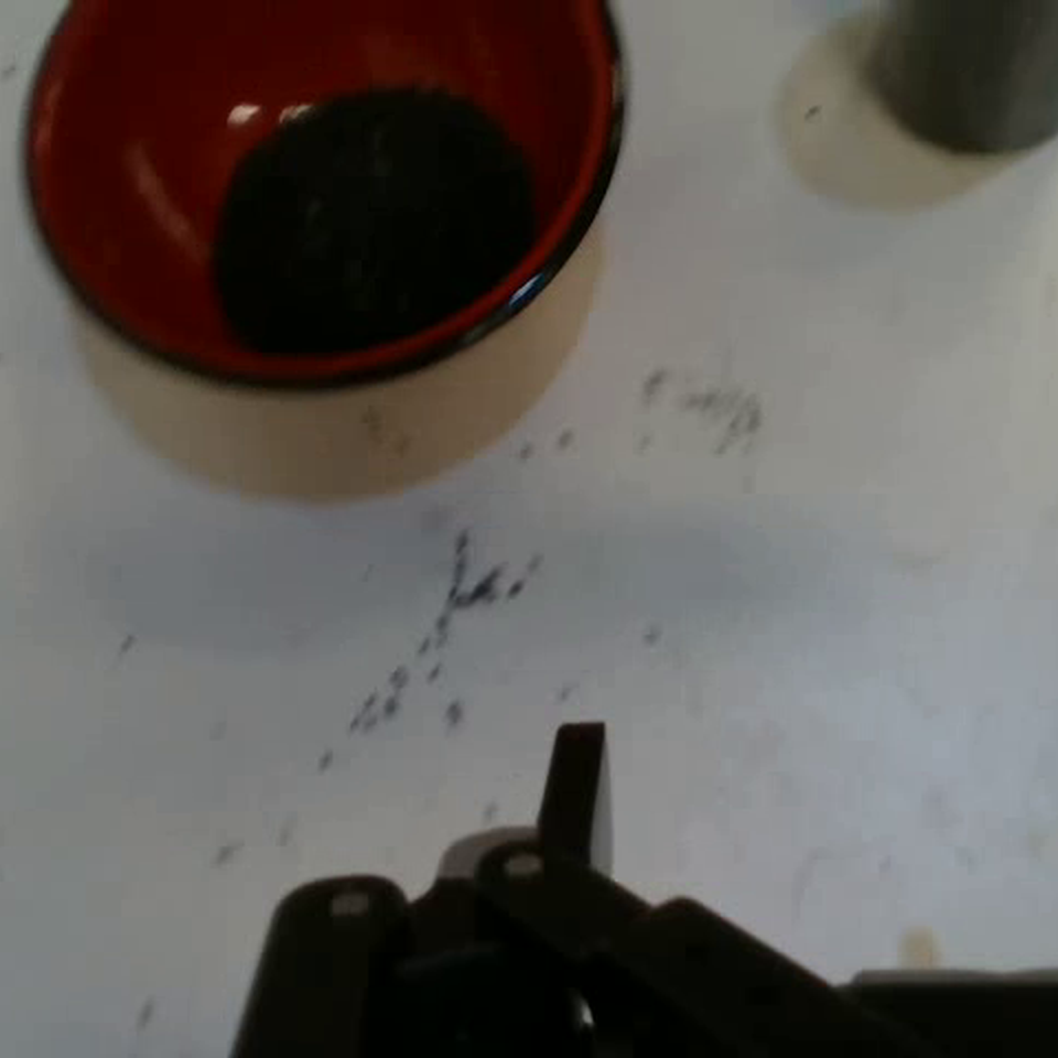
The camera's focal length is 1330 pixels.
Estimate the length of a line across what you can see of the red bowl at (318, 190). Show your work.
Physical size ≈ 14.3 cm
Edge pixels: (31, 193), (605, 193)
Size in the image = 605 − 31 = 574 px
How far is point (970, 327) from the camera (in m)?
0.376
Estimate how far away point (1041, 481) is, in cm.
36.0
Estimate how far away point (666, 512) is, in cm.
36.4
